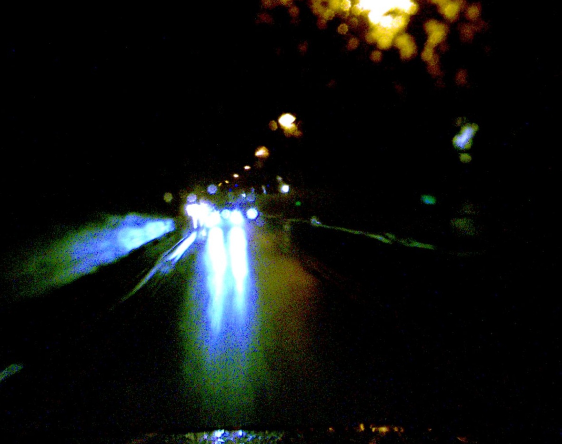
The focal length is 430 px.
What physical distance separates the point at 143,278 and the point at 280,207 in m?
41.2

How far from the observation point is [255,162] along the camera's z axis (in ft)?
121

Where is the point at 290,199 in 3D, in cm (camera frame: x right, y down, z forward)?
(101, -231, 4495)

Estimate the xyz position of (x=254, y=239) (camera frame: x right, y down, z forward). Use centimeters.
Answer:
(-121, 79, 1980)

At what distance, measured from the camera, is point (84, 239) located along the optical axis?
891 centimetres

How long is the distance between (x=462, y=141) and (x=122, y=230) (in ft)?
33.6

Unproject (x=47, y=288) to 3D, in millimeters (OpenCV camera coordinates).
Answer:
(-3794, 1082, 6765)

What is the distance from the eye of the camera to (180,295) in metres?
7.97

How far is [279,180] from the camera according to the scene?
160ft

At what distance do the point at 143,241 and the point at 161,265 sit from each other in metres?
4.01

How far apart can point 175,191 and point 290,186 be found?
20.2 m

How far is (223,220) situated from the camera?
28826mm

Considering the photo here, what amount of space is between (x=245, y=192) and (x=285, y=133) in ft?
182

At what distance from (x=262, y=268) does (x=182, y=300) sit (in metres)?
3.70

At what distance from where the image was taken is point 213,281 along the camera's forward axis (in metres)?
9.32

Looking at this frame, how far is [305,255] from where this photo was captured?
524 inches

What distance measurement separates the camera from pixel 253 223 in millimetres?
32470

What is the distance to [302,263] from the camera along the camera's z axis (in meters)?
11.6
